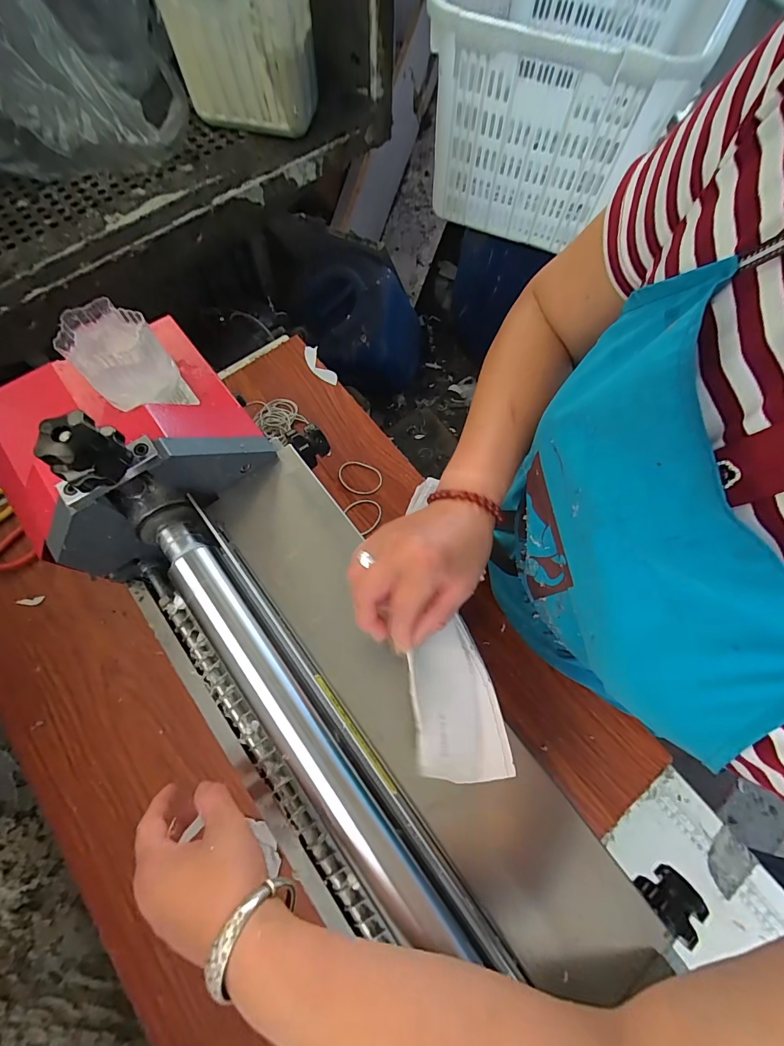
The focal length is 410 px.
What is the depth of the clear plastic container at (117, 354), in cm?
38.9
